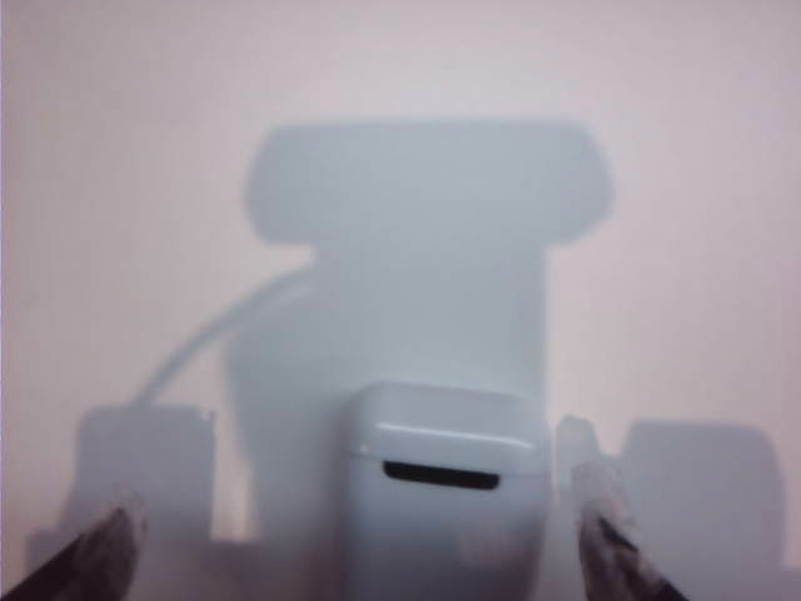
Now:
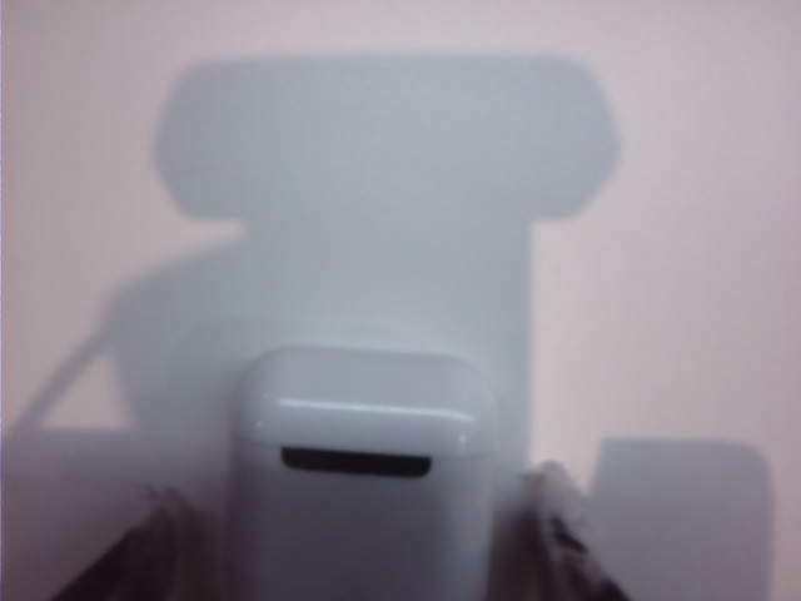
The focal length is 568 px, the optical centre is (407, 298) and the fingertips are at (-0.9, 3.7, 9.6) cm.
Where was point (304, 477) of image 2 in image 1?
[402, 486]
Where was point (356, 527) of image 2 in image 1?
[442, 527]
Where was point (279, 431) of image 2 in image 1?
[382, 449]
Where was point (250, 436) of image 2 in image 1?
[358, 452]
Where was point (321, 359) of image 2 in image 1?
[411, 395]
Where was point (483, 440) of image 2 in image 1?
[540, 462]
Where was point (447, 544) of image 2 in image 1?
[512, 543]
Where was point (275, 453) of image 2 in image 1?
[379, 466]
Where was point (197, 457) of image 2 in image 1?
[305, 473]
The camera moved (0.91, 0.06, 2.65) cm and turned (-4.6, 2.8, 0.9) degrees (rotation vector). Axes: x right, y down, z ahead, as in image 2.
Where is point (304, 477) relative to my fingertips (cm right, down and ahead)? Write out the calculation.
In image 1: (402, 486)
Lens distortion: small
Corrected for the turn = (402, 486) rotated by (4.6, -2.8, -0.9) degrees = (377, 437)
Shift in x = 377 - 304 = 73 px
Pixels from centre = 377 - 407 = -30 px
Depth = (focal length * move right - pixels from centre * move ahead) / shift = (568 * 0.91 - (-30) * 2.65) / 73 = (516.88 - (-79.5)) / 73 = 596.38 / 73 = 8.2 cm
Right of the camera = (x - centre x) * depth / focal length = (304 - 407) * 8.2 / 568 = -1.5 cm
Down from the camera = (y - centre y) * depth / focal length = (477 - 298) * 8.2 / 568 = 2.6 cm
Offset = (right, down, depth) - fingertips = (-1.5, 2.6, 8.2) - (-0.9, 3.7, 9.6) = (-0.6, -1.1, -1.4) cm
Would the fingertips close on that exact spot? maybe
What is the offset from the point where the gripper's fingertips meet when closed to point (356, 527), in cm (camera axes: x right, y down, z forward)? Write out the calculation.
In image 1: (442, 527)
Lens distortion: small
Corrected for the turn = (442, 527) rotated by (4.6, -2.8, -0.9) degrees = (417, 475)
Shift in x = 417 - 356 = 61 px
Pixels from centre = 417 - 407 = 10 px
Depth = (focal length * move right - pixels from centre * move ahead) / shift = (568 * 0.91 - 10 * 2.65) / 61 = (516.88 - 26.5) / 61 = 490.38 / 61 = 8.0 cm
Right of the camera = (x - centre x) * depth / focal length = (356 - 407) * 8.0 / 568 = -0.7 cm
Down from the camera = (y - centre y) * depth / focal length = (527 - 298) * 8.0 / 568 = 3.2 cm
Offset = (right, down, depth) - fingertips = (-0.7, 3.2, 8.0) - (-0.9, 3.7, 9.6) = (0.2, -0.5, -1.6) cm
Would the fingertips close on that exact spot? maybe
